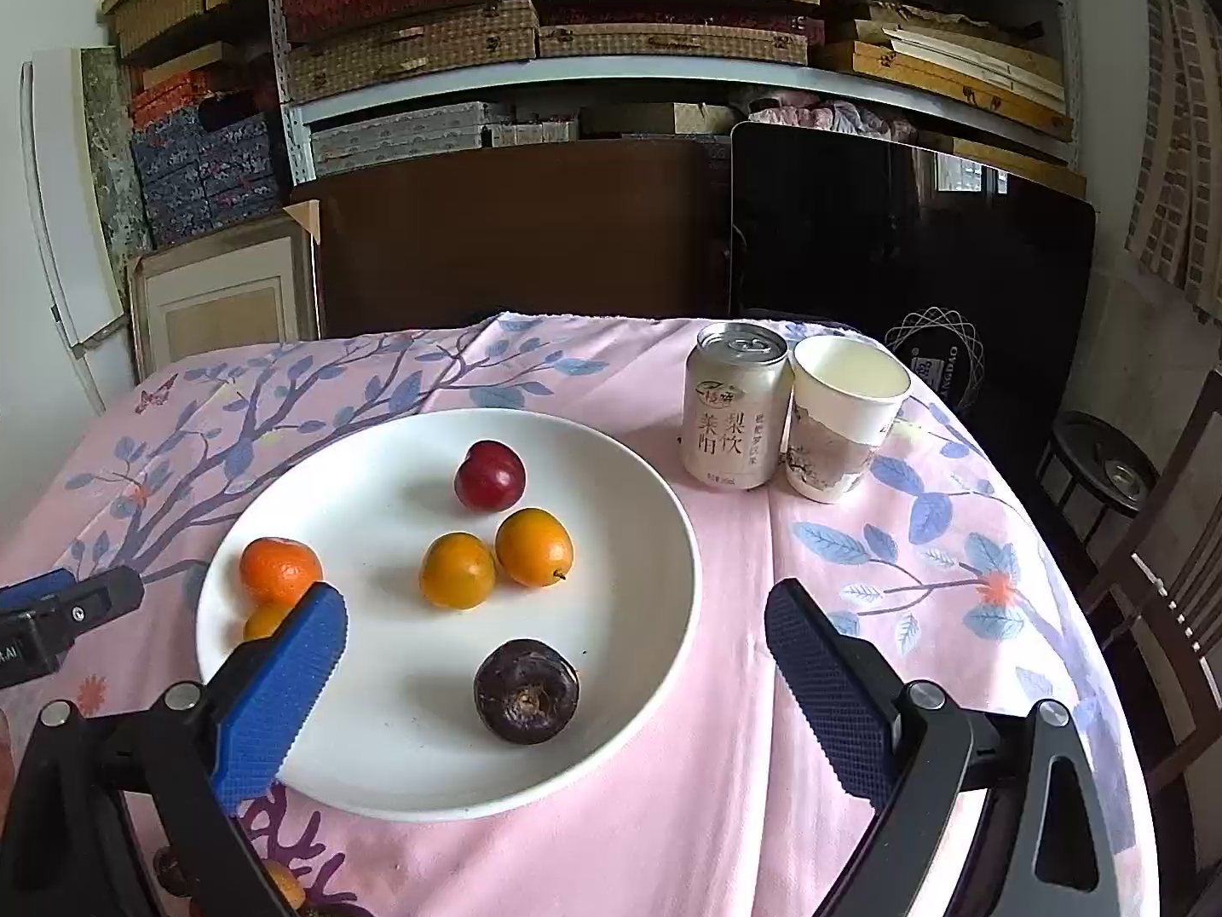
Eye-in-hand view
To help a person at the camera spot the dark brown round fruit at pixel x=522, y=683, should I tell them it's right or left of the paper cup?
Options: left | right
left
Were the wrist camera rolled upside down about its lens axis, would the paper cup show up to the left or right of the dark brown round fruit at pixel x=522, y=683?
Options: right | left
left
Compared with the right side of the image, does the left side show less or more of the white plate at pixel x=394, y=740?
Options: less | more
more
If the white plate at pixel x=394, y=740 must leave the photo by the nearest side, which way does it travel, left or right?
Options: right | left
left
